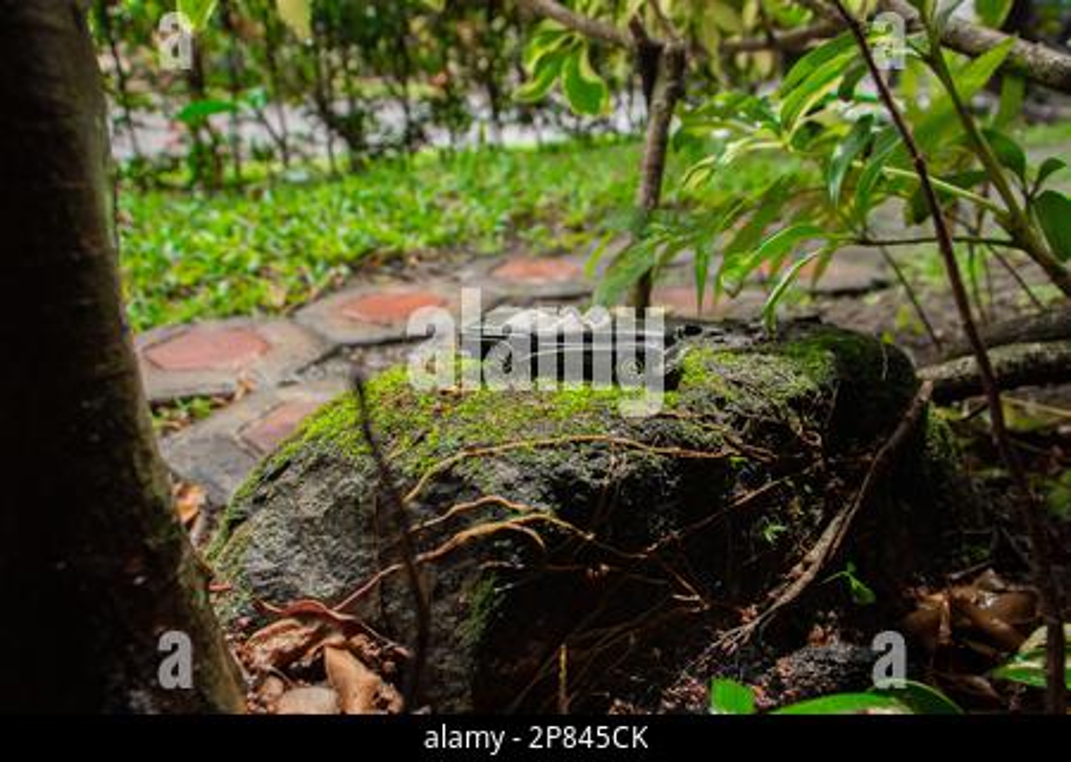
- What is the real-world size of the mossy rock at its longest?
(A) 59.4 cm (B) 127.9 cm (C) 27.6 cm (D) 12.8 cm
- C
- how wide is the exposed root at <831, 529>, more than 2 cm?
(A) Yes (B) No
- B
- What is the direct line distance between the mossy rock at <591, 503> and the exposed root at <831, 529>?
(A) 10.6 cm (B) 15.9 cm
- A
